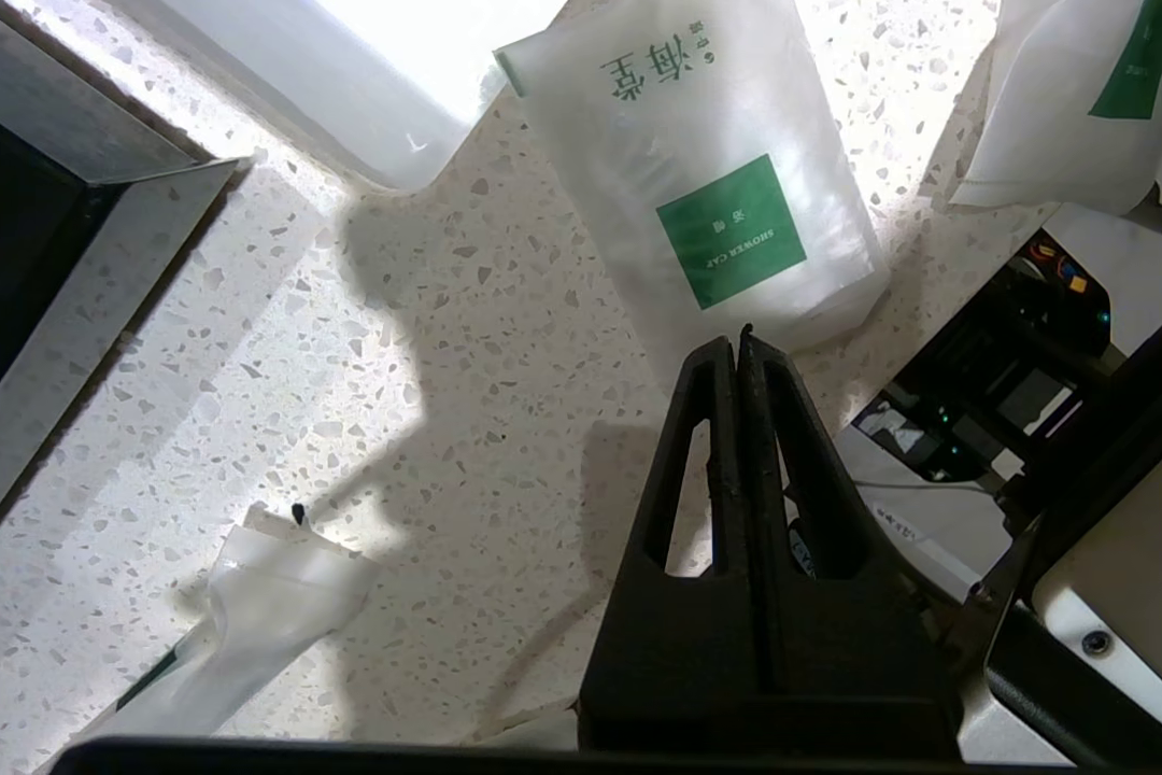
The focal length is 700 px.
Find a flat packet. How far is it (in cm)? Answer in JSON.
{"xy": [698, 184], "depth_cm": 16.2}
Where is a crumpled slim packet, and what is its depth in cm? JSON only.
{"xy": [248, 602], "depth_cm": 18.7}
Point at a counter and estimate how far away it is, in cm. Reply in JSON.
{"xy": [451, 432], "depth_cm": 19.5}
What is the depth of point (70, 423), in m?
0.183
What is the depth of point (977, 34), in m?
0.171
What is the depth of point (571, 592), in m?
0.220
